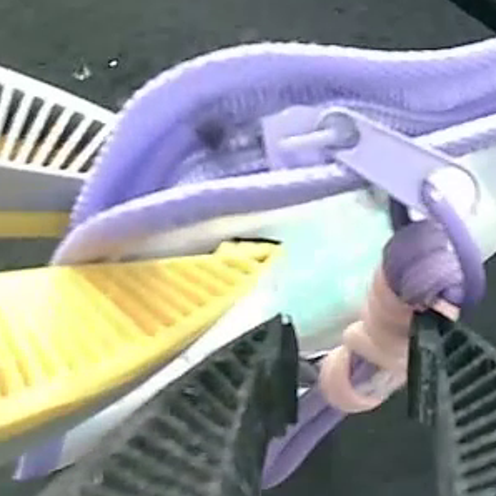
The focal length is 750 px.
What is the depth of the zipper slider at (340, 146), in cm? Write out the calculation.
Actual size ≈ 3.8 cm
Endpoints: (261, 122), (479, 190)
Size in the image = sqrt((479 - 261)^2 + (190 - 122)^2) = 228 px
Distance from the camera = focal length * actual size / size in the image = 750 * 3.8 / 228 = 12.5 cm
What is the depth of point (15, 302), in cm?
11.7
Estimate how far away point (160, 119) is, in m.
0.115
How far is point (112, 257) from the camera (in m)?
0.131
